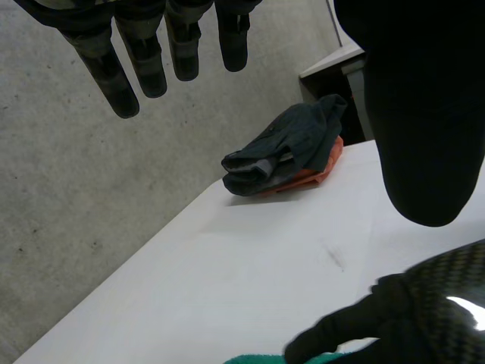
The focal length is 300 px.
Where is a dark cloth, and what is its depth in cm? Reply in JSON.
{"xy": [297, 142], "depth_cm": 53.8}
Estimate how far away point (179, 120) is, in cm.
90.2
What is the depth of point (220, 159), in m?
1.027
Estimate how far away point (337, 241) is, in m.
0.411
